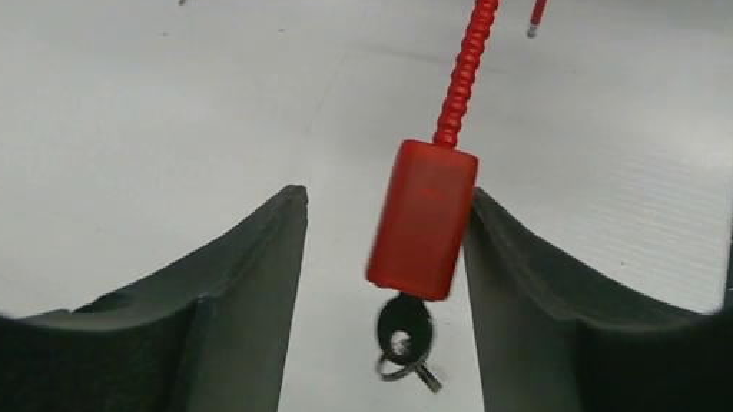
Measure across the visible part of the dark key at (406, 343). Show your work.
Actual size ≈ 1.2 cm
Edges: (380, 347), (432, 340)
Size in pixels = √((432 − 380)² + (347 − 340)²) = 52 px
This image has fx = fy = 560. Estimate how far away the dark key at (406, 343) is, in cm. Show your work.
Depth = focal length × actual size ÷ size in pixels = 560 × 1.2 ÷ 52 = 12.9 cm
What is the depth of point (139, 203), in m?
0.345
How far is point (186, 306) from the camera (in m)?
0.072
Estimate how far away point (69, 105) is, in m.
0.399
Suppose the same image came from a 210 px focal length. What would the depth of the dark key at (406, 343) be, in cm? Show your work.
Depth = focal length × actual size ÷ size in pixels = 210 × 1.2 ÷ 52 = 4.8 cm
